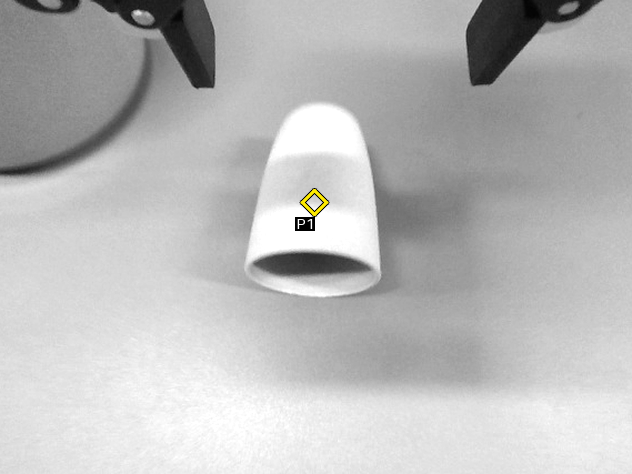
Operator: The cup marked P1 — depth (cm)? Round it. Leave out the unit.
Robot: 23
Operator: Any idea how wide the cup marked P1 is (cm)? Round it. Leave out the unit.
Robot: 7
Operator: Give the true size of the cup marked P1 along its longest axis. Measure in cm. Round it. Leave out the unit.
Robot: 12
